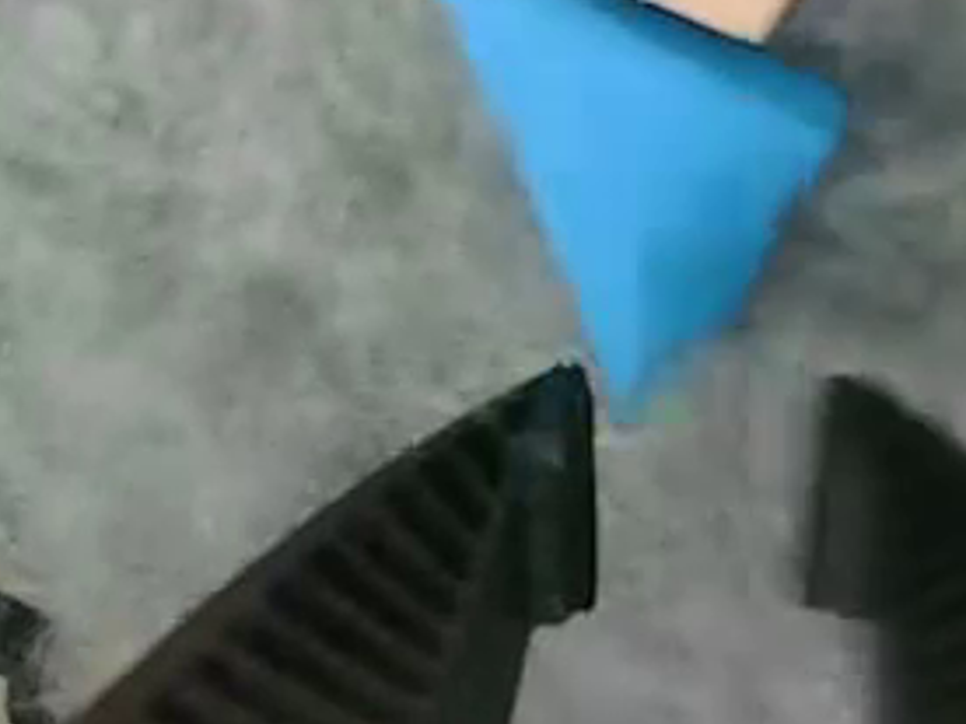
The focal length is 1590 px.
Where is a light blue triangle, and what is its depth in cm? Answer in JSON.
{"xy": [642, 155], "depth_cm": 12.4}
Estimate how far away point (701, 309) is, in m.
0.133
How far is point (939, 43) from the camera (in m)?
0.125
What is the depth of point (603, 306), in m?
0.133
